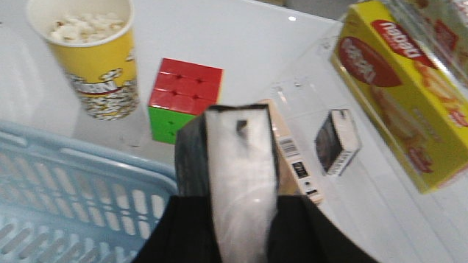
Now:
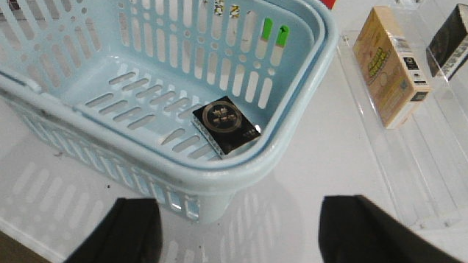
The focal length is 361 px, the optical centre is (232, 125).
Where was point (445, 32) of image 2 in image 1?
[325, 137]
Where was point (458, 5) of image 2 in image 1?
[332, 112]
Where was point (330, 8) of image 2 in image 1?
hidden
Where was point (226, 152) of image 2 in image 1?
out of view
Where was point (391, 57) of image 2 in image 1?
[281, 161]
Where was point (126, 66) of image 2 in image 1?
out of view
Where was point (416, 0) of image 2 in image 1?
[297, 85]
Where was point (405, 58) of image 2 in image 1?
[293, 164]
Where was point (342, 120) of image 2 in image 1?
hidden
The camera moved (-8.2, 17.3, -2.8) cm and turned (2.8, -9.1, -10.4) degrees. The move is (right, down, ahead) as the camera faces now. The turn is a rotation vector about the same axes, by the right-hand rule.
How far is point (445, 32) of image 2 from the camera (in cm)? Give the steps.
Match in image 1: (325, 137)
Lens distortion: small
Corrected for the turn = (325, 137) rotated by (-2.8, 9.1, 10.4) degrees = (384, 179)
Disparity in y = 179 - 32 = 147 px
Pixels from centre = 179 - 125 = 54 px
Depth = (focal length · move down - pixels from centre · move ahead) / disparity = (361 · 17.3 - 54 · (-2.8)) / 147 = (6245.3 - (-151.2)) / 147 = 6396.5 / 147 = 43.5 cm
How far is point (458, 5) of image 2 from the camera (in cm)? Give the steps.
Match in image 1: (332, 112)
Lens distortion: small
Corrected for the turn = (332, 112) rotated by (-2.8, 9.1, 10.4) degrees = (396, 154)
Disparity in y = 154 - 5 = 149 px
Pixels from centre = 154 - 125 = 29 px
Depth = (focal length · move down - pixels from centre · move ahead) / disparity = (361 · 17.3 - 29 · (-2.8)) / 149 = (6245.3 - (-81.2)) / 149 = 6326.5 / 149 = 42.5 cm
